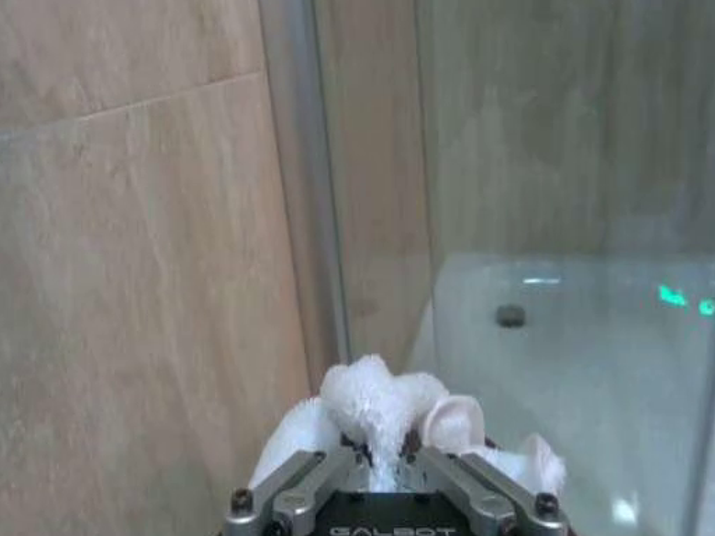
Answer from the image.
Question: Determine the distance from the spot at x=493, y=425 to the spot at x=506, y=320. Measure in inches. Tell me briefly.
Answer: approx 3.7 inches

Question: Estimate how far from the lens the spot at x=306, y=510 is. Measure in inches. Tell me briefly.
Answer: Somewhere near 4.9 inches.

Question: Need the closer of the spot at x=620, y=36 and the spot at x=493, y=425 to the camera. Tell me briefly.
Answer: Pretty sure it's the spot at x=620, y=36.

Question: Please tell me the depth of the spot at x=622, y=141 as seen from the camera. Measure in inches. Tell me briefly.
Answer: Estimated at 14.4 inches.

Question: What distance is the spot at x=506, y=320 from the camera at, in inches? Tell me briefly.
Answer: The camera is 17.2 inches from the spot at x=506, y=320.

